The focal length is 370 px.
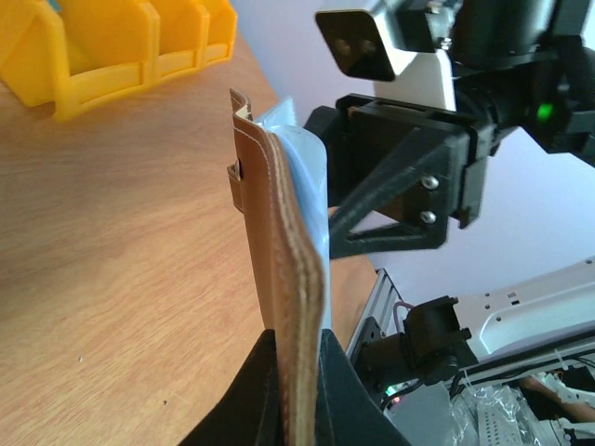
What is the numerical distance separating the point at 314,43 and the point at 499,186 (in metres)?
0.455

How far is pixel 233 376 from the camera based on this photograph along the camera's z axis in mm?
313

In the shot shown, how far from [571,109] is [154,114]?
367 mm

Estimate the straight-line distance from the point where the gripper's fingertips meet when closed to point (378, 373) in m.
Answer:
0.436

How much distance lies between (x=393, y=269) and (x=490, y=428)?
0.385 meters

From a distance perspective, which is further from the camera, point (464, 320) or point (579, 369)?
point (579, 369)

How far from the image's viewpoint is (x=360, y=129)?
21.6cm

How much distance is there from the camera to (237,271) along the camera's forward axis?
384 millimetres

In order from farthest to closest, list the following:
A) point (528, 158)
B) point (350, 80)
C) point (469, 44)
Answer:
point (350, 80) → point (528, 158) → point (469, 44)

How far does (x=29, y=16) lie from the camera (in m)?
0.224

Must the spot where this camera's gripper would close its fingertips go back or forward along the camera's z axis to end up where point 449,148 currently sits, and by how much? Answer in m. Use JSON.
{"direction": "forward", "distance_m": 0.071}

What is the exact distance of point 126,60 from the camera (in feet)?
1.108

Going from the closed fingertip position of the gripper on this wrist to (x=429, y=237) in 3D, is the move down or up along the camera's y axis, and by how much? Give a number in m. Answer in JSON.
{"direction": "up", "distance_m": 0.025}

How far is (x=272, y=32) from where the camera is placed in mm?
756

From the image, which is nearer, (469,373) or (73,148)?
(73,148)

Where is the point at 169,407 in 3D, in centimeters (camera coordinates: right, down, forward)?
(-8.7, 13.1, 25.2)

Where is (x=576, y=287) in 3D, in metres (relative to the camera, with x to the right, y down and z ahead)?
(0.304, 0.072, 0.388)

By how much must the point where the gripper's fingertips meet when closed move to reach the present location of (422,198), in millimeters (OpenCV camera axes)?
(64, -45, 88)

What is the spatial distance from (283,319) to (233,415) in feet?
0.085

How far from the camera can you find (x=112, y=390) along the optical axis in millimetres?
227

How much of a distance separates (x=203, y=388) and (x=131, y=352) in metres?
0.066

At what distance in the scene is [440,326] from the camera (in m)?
0.444

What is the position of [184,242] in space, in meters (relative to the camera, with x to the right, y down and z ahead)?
(-0.103, 0.021, 0.340)

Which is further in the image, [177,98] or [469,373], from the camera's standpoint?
[469,373]

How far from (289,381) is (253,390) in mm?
11

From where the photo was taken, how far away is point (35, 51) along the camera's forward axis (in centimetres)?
23.9

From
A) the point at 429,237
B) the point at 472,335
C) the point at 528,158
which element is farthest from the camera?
the point at 528,158
